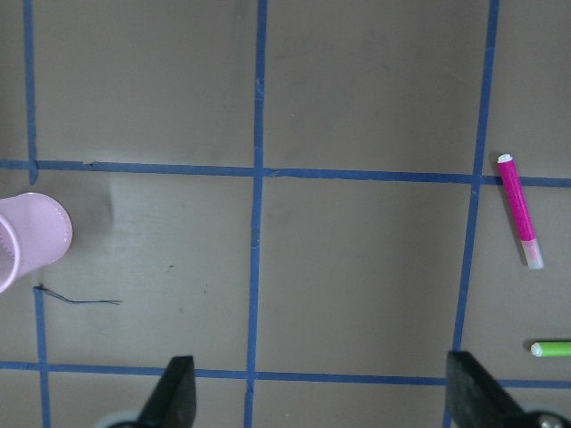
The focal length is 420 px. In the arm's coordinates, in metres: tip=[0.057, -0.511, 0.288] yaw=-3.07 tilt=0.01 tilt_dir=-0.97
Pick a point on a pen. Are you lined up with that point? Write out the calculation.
Pen: pixel (506, 165)
Where the gripper would land: (300, 238)
Gap right in the image ≈ 0.217 m
Gap up in the image ≈ 0.077 m
Image right, in the arm's axes = (cos(yaw), sin(yaw)) = (cos(-3.07), sin(-3.07)) = (-0.997, -0.072)
Image up, in the arm's axes = (-sin(yaw), cos(yaw)) = (0.072, -0.997)
Move = gap right * image right + gap up * image up = 0.217 * (-0.997, -0.072) + 0.077 * (0.072, -0.997) = (-0.211, -0.092) m
Target = tip + move = (0.057, -0.511) + (-0.211, -0.092) = (-0.154, -0.603) m
Length of the move = sqrt((-0.211)^2 + (-0.092)^2) = 0.230 m
Lined up (within 0.02 m)? 0.230 >= 0.02, so no
